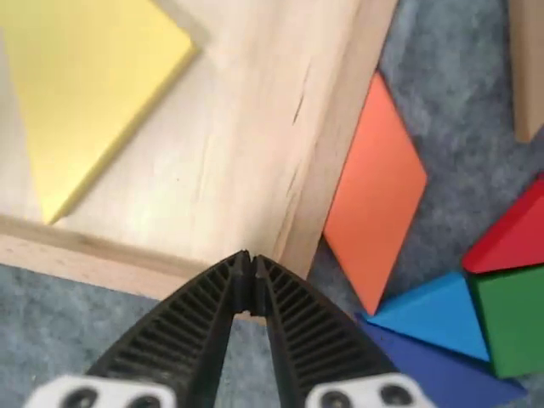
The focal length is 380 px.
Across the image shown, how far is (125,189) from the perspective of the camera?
0.403 ft

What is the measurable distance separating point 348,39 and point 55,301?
0.127m

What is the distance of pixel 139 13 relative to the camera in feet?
0.354

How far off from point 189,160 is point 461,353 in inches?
4.40

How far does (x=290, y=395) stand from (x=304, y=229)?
49 millimetres

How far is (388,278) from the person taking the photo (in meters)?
0.133

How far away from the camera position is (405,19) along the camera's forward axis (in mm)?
112

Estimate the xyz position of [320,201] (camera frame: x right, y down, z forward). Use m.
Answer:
(0.016, 0.001, 0.116)

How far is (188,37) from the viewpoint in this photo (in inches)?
4.29

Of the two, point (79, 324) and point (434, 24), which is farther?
point (79, 324)

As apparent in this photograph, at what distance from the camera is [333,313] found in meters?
0.095

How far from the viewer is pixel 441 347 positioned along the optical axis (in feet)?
0.431

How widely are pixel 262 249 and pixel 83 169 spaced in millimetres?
60

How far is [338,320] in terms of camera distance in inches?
3.66

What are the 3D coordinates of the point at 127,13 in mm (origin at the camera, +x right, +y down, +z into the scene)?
(-39, -52, 107)

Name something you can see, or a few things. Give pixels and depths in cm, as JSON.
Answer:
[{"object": "orange parallelogram", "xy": [378, 191], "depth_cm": 11.5}]
